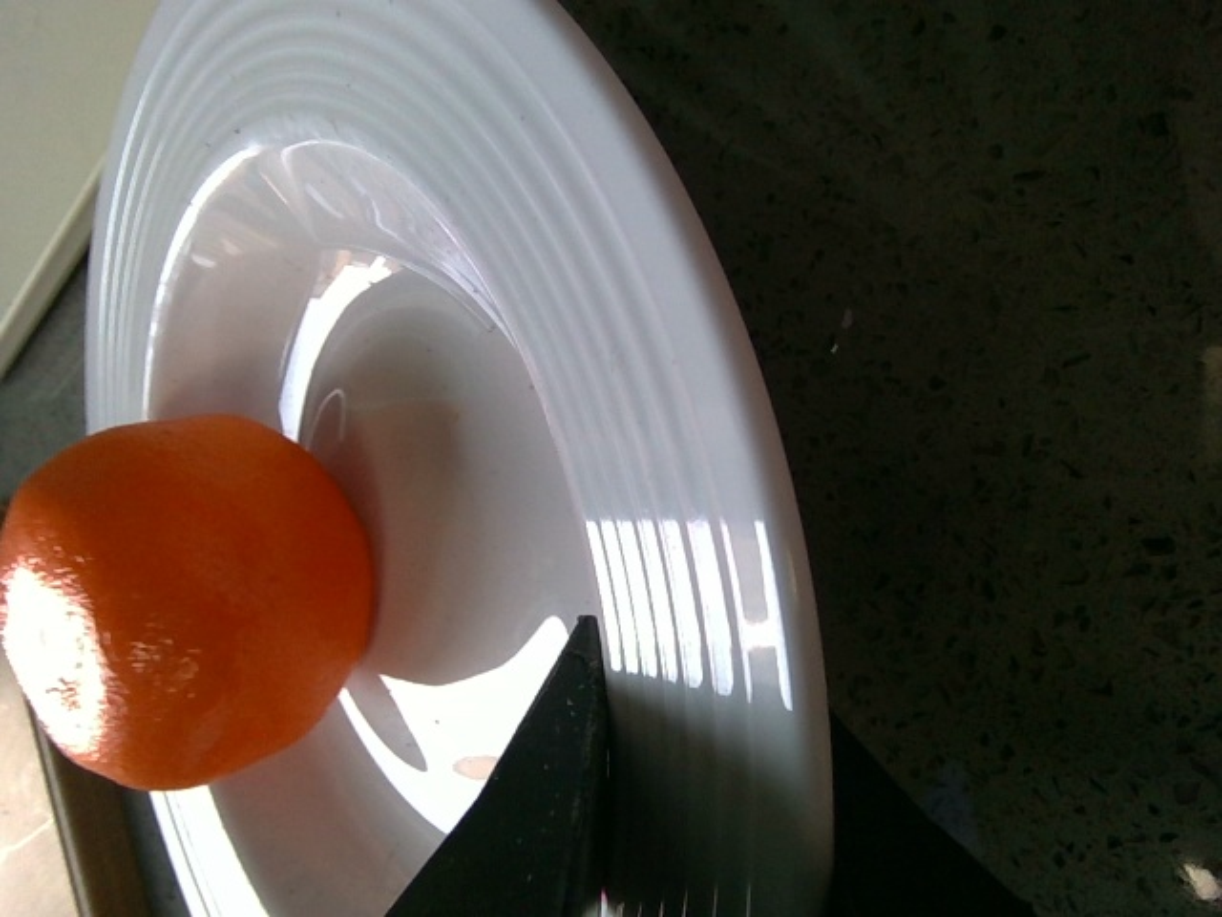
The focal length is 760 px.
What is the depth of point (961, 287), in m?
0.103
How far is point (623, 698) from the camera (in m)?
0.080
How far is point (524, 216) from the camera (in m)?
0.077
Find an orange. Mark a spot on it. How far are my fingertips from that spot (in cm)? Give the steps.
Where the fingertips would meet: pixel (670, 638), depth ≈ 10.0 cm
Orange: pixel (188, 568), depth ≈ 12.7 cm
Forward = object depth − fingertip depth = 12.7 − 10.0 = 2.7 cm
Right of the fingertips ≈ -7.9 cm
Down from the fingertips ≈ -0.6 cm
Distance = √(forward² + right² + down²) = √(2.7² + (-7.9)² + (-0.6)²) = 8.4 cm
